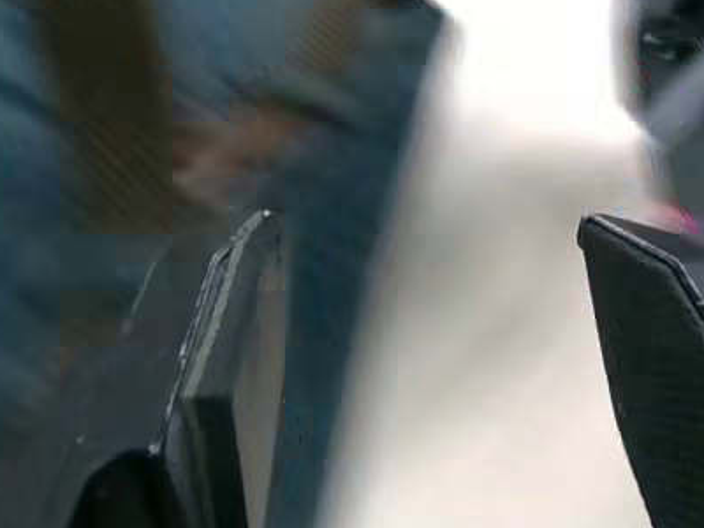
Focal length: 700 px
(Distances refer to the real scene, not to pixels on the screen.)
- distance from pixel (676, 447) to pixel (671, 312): 1.4 cm
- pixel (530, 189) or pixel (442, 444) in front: pixel (442, 444)
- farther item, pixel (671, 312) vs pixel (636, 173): pixel (636, 173)
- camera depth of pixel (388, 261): 26.6 cm
